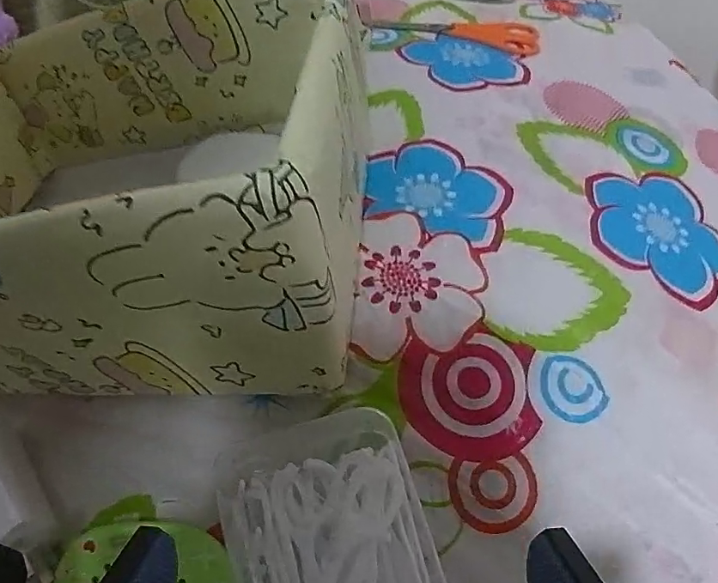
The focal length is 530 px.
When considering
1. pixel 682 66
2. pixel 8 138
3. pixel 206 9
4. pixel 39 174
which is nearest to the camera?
pixel 206 9

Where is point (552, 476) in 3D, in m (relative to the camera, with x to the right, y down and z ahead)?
(0.065, 0.060, 0.160)

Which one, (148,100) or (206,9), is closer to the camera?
(206,9)

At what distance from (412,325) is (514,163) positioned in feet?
0.36

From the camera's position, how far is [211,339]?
14.8cm

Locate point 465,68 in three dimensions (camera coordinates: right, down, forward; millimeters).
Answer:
(66, -144, 311)

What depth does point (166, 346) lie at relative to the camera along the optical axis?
152mm

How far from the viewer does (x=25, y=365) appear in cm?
16.3

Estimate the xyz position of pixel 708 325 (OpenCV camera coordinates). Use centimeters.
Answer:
(14.8, 0.8, 18.9)

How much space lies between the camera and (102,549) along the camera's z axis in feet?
0.48

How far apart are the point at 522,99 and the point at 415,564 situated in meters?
0.26

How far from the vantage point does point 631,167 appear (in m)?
0.25

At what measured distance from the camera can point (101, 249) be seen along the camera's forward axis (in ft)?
0.38

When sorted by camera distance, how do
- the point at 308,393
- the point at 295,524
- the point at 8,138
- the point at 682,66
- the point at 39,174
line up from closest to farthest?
the point at 295,524
the point at 308,393
the point at 8,138
the point at 39,174
the point at 682,66

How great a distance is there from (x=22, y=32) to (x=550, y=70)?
52.2 cm

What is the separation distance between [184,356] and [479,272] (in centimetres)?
12.0

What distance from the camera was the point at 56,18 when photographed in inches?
17.57

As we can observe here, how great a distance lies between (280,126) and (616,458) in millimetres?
210

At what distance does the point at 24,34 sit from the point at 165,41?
398 millimetres

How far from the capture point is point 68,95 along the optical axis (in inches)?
9.18

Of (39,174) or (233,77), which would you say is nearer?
(233,77)

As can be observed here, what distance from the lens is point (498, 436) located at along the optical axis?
0.558ft

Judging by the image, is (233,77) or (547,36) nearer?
(233,77)
